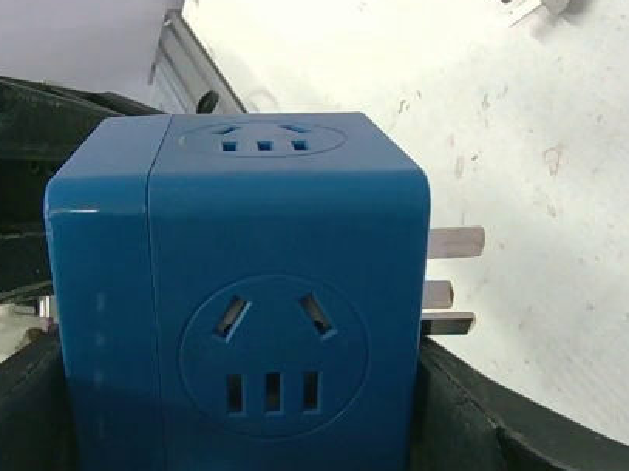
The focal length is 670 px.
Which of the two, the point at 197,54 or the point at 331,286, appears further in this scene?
the point at 197,54

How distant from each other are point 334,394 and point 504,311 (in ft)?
0.848

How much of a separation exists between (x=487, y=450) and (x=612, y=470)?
1.8 cm

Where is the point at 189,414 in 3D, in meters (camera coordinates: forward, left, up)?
(0.110, 0.021, -0.030)

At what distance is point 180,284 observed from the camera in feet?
0.336

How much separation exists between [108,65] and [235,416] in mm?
690

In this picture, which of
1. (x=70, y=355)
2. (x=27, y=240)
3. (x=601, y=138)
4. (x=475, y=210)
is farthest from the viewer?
(x=475, y=210)

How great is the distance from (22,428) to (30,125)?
10.1 cm

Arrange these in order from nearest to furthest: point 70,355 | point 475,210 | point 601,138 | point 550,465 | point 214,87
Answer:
point 550,465 < point 70,355 < point 601,138 < point 475,210 < point 214,87

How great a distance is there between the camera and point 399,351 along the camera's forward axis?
11.0 centimetres

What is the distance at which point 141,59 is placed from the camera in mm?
743

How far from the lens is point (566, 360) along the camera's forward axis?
0.323 metres

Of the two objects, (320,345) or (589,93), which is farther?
(589,93)

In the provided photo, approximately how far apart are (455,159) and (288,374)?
0.954ft

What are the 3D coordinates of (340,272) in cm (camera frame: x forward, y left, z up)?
(10.5, -0.4, -0.6)

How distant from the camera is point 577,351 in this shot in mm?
318

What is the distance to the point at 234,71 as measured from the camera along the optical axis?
607mm

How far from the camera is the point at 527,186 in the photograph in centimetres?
34.0

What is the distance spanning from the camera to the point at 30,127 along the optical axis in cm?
16.8

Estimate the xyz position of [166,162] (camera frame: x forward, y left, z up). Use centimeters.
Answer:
(10.9, 2.5, 1.2)

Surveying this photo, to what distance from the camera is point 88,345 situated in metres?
0.104

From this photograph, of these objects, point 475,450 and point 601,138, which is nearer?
point 475,450
